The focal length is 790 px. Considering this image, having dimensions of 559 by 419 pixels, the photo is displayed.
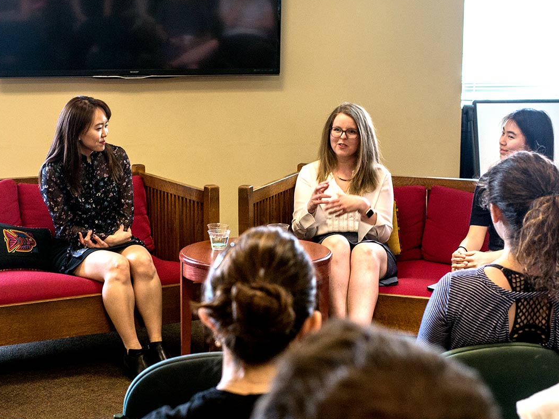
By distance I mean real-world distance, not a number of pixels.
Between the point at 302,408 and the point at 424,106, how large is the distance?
4781mm

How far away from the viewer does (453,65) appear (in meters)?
5.23

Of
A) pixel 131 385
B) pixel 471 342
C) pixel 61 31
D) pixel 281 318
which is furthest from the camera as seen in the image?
pixel 61 31

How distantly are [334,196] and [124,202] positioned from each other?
3.11 feet

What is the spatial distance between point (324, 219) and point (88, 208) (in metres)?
1.07

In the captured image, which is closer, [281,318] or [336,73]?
[281,318]

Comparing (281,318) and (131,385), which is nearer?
(281,318)

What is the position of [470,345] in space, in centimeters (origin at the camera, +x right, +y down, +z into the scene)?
(46, 33, 196)

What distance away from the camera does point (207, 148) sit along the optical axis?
479 centimetres

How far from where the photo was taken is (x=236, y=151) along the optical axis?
16.0ft

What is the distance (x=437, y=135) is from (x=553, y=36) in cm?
108

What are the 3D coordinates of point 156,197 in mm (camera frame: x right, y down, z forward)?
(-605, -59, 3863)

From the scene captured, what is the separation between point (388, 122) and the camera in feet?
16.9

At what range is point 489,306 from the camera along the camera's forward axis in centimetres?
190

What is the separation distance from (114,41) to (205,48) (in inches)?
21.3

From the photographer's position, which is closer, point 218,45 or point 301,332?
point 301,332

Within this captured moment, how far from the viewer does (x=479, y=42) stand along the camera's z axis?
212 inches

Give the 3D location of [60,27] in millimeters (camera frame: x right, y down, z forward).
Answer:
(-1207, -1008, 4271)

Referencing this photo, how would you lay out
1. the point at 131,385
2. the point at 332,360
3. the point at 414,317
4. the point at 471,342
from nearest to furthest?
the point at 332,360, the point at 131,385, the point at 471,342, the point at 414,317

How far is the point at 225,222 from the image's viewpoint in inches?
196

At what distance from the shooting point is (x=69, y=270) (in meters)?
3.37

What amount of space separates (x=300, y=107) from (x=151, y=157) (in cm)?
99

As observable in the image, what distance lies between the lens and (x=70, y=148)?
344 centimetres
